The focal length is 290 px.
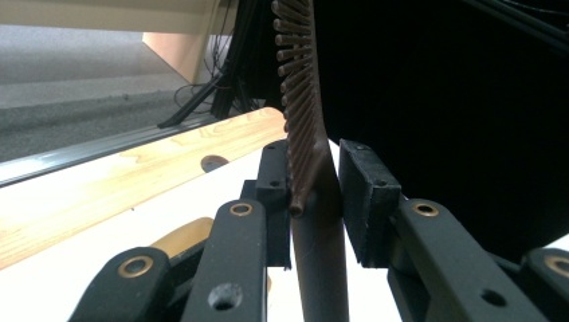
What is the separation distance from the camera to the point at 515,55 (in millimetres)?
896

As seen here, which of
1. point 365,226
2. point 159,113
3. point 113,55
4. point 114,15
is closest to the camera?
point 365,226

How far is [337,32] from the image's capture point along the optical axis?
1184mm

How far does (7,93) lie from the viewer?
122.4cm

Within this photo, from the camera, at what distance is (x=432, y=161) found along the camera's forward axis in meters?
1.13

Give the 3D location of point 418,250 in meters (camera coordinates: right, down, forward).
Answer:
(0.029, 0.019, 0.062)

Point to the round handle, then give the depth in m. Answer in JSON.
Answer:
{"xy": [320, 269], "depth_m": 0.096}

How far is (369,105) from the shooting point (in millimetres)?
1215

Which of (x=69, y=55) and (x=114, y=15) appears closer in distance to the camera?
(x=114, y=15)

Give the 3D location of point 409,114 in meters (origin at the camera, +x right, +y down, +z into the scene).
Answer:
(0.487, -0.181, 1.128)

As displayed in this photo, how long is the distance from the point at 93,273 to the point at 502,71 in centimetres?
116.2

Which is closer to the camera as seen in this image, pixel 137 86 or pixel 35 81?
pixel 35 81

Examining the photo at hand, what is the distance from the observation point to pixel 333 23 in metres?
1.18

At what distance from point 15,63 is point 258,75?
1.14 meters

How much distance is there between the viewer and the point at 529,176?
0.96 meters

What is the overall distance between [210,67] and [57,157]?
1025 mm

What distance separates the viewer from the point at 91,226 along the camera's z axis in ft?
0.99

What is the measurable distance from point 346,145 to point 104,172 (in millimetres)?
354
